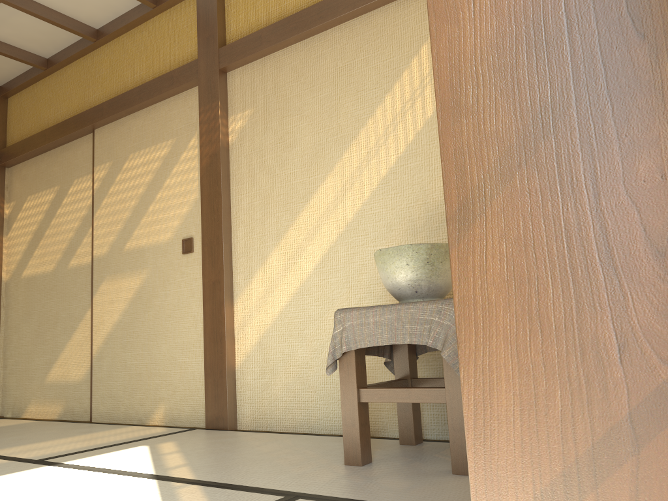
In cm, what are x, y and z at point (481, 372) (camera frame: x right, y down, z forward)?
(11, 9, 44)

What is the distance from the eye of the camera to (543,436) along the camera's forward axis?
410 mm

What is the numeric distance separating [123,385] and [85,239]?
124 cm

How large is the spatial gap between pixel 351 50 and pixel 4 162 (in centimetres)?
366

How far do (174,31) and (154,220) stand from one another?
1.34 m

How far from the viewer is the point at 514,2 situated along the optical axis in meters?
0.45

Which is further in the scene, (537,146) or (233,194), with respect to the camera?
(233,194)

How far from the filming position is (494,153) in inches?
17.8

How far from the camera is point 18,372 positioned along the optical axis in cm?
490

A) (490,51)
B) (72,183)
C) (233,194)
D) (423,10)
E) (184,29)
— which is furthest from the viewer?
(72,183)

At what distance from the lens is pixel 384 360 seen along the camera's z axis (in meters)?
2.88

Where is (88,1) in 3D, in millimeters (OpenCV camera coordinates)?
(-1774, -1798, 4179)

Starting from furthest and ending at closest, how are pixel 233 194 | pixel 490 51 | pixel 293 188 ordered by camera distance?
pixel 233 194 → pixel 293 188 → pixel 490 51

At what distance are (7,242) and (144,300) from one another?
209cm

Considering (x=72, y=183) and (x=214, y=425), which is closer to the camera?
(x=214, y=425)

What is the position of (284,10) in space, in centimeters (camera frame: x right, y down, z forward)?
(-30, -146, 351)

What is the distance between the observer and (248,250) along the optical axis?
3482mm

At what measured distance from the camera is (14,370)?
4.95 m

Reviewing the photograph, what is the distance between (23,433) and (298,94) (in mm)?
2760

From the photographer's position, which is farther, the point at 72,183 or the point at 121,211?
the point at 72,183

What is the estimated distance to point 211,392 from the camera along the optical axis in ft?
11.3

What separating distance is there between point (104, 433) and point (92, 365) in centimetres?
92

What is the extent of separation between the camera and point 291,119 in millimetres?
3385
